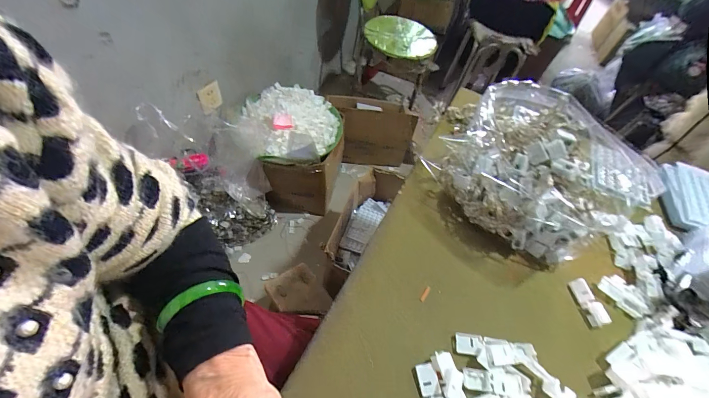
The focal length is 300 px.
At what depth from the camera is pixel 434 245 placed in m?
0.394

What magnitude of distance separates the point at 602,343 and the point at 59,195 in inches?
20.67

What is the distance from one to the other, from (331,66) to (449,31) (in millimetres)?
785

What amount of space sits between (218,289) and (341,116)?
3.102ft

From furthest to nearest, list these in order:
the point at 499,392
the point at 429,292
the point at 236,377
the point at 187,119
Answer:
1. the point at 187,119
2. the point at 429,292
3. the point at 499,392
4. the point at 236,377

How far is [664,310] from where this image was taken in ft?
1.196

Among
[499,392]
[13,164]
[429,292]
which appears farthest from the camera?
[429,292]

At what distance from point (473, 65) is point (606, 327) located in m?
1.567

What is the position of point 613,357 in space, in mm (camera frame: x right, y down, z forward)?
(283, 174, 326)

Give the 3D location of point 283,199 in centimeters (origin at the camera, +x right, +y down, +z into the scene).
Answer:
(-28.1, 0.3, 118.5)

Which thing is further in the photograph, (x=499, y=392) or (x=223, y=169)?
(x=223, y=169)

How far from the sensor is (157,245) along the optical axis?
0.879 feet

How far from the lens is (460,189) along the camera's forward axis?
0.422 metres

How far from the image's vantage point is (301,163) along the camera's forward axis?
0.973m

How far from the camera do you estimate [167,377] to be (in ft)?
0.992

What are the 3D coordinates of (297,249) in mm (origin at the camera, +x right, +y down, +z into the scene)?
(-222, 195, 1152)

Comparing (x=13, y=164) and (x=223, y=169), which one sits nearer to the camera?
(x=13, y=164)

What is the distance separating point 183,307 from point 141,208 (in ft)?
0.302

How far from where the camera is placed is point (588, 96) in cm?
185.4

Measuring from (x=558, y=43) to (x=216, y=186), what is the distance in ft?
7.448

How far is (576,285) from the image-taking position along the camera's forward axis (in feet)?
1.264

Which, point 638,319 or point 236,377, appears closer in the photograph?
point 236,377

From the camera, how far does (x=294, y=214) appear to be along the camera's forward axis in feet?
4.056
